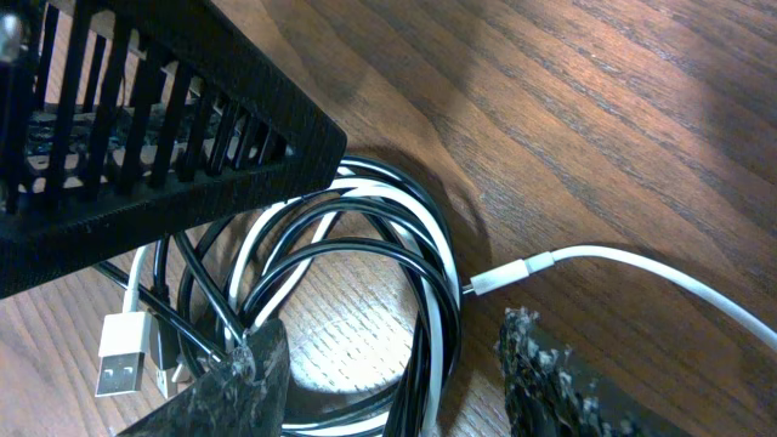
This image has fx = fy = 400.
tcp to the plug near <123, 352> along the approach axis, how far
3.0cm.
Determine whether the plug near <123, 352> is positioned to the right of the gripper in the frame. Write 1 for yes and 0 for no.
0
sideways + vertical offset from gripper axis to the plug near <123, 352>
9.0cm left; 2.7cm down.
